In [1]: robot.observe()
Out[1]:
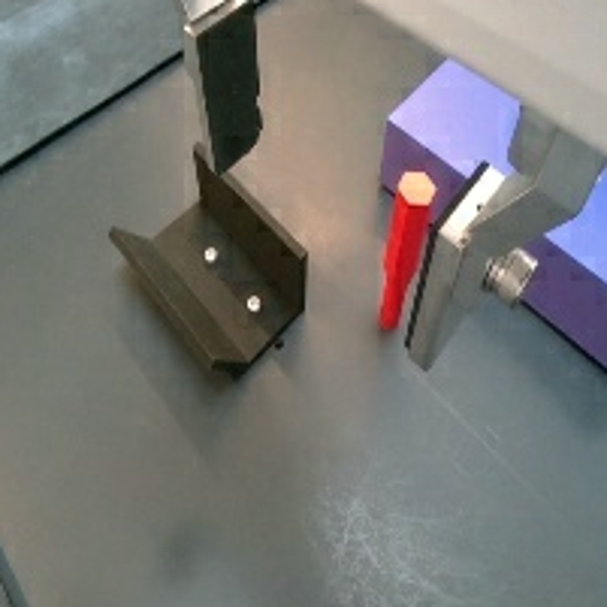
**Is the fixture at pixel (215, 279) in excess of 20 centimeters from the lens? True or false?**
true

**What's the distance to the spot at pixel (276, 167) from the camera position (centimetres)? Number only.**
42.3

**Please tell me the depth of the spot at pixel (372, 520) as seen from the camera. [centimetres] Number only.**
28.4

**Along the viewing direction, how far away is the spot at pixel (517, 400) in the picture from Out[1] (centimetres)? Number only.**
32.3

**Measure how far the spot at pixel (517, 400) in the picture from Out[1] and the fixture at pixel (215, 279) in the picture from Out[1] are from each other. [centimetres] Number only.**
22.6

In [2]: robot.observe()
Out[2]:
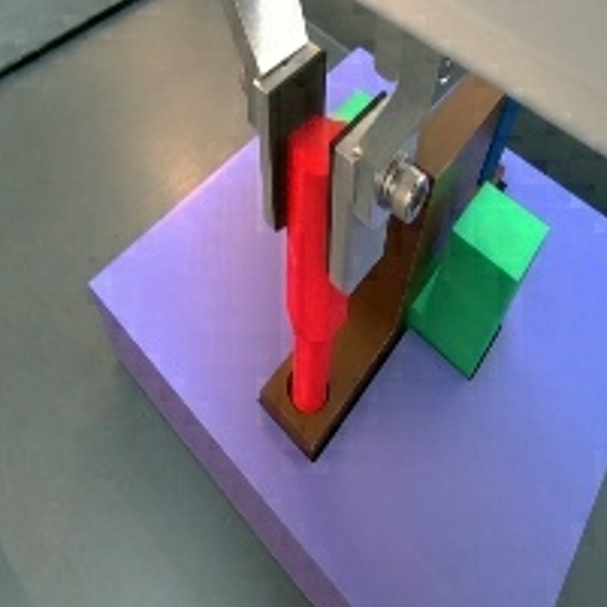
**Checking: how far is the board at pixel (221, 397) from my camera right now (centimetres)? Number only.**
21.1

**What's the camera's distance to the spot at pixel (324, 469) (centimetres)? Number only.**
19.9

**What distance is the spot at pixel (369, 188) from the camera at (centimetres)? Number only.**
12.0

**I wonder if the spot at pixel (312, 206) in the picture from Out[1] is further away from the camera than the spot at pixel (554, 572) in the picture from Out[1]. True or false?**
true

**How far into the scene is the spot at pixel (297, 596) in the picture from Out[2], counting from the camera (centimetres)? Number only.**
22.4

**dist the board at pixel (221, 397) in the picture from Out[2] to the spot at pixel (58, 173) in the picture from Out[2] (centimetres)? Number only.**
21.9

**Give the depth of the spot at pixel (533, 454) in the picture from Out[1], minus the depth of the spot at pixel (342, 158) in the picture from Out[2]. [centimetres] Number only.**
18.2

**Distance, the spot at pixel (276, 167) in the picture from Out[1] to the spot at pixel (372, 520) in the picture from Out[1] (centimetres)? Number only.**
24.5

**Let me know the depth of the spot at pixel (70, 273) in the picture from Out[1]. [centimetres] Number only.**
36.6

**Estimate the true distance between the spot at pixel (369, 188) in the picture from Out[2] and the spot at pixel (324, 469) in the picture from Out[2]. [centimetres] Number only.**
10.9

